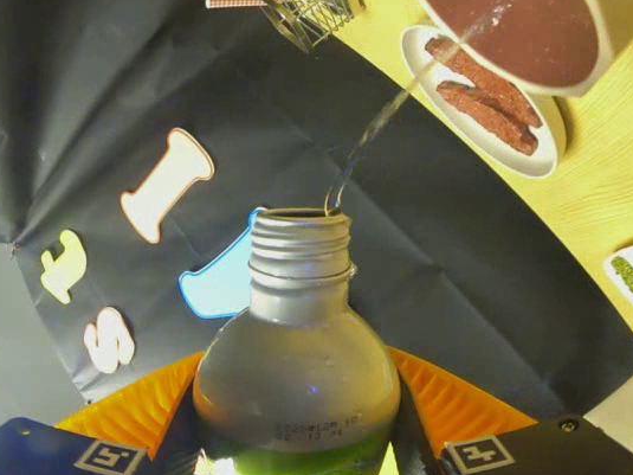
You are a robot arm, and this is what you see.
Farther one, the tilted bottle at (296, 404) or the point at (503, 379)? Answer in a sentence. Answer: The farther one is the point at (503, 379).
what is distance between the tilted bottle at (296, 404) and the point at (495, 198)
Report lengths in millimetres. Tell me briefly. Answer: Somewhere around 573 mm.
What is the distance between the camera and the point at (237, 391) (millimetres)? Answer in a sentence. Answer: I'd say 98 mm.
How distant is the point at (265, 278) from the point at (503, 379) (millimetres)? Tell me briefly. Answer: Close to 618 mm.
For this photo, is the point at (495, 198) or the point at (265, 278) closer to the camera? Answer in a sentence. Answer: The point at (265, 278) sits closer.
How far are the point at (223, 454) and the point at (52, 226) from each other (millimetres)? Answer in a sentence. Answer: The distance is about 1272 mm.
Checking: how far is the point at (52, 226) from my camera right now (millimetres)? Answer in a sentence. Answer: The camera is 1061 mm from the point at (52, 226).
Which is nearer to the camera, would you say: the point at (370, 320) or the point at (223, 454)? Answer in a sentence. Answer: It looks like the point at (223, 454) is nearer.
